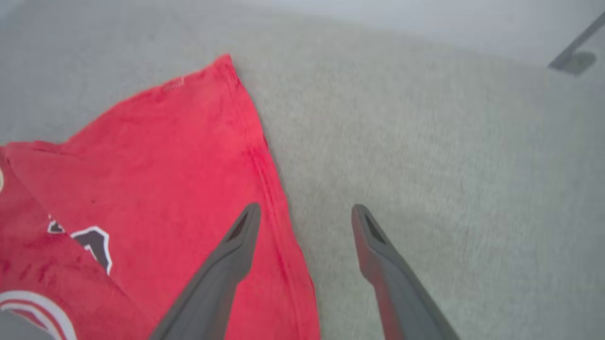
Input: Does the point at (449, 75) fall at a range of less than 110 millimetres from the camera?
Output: no
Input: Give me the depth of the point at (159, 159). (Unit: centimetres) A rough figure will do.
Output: about 22 centimetres
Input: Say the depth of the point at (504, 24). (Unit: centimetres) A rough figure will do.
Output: about 35 centimetres
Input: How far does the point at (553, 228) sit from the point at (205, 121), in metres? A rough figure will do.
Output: about 0.33 metres
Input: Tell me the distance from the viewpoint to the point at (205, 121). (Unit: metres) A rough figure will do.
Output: about 0.23 metres
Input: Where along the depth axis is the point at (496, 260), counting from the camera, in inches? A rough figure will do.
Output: about 7 inches
